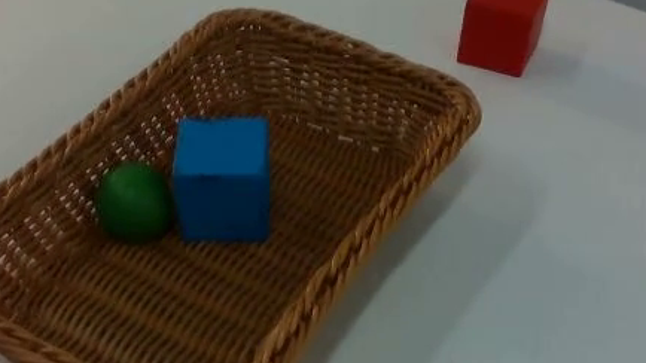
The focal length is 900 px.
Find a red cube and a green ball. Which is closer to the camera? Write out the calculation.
Red cube: at (505, 12), depth ≈ 62.6 cm
Green ball: at (134, 198), depth ≈ 50.3 cm
Compare the depths: 50.3 < 62.6
Closer to the camera: green ball
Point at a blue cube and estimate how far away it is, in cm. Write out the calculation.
Location: (219, 171)
Opposite edges: (221, 119), (221, 240)
Size in the image = 240 − 119 = 121 px
True size ≈ 6.8 cm
Depth = focal length × true size / size in the image = 900 × 6.8 / 121 = 50.6 cm
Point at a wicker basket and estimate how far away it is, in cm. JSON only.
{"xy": [173, 335], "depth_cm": 48.2}
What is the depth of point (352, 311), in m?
0.511
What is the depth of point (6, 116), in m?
0.624
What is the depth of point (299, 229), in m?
0.533
